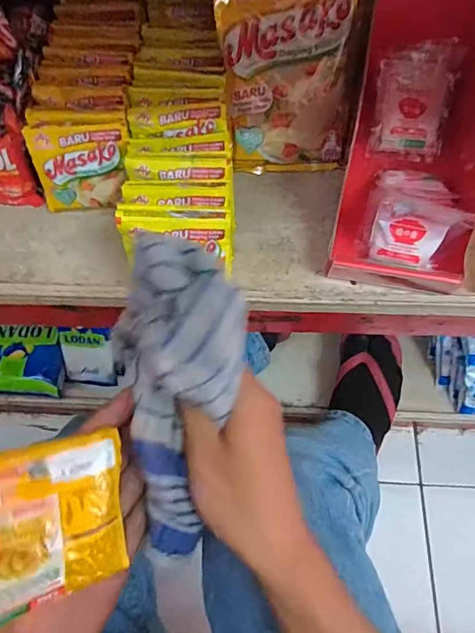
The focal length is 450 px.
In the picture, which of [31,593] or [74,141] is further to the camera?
[74,141]

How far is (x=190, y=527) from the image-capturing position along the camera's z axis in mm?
268

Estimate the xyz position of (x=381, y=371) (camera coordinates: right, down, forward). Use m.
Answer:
(0.229, 0.087, 0.724)

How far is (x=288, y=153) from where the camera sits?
1.444 feet

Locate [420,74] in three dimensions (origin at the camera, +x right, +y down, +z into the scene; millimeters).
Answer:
(175, -231, 434)

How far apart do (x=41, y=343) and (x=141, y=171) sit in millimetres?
481

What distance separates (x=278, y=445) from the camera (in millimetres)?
273

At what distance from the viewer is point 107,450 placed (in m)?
0.243

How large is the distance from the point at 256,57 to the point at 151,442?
1.134ft

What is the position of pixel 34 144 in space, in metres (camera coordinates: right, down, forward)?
(-0.177, -0.151, 0.397)

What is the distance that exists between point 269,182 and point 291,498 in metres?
0.304

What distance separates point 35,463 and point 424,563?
2.385 feet

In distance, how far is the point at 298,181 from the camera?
455 mm

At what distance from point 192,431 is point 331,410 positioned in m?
0.498

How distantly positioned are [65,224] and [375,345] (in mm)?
509

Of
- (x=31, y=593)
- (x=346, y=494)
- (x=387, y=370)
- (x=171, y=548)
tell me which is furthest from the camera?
(x=387, y=370)

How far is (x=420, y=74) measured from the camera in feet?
1.423

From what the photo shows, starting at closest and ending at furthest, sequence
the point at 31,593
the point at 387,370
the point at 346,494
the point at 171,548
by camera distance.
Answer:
the point at 31,593 → the point at 171,548 → the point at 346,494 → the point at 387,370

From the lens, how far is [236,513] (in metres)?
0.246

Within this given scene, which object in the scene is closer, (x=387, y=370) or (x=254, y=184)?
(x=254, y=184)

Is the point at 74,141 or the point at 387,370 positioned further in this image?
the point at 387,370

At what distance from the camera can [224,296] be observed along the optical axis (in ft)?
0.805

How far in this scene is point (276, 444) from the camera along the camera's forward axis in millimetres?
272
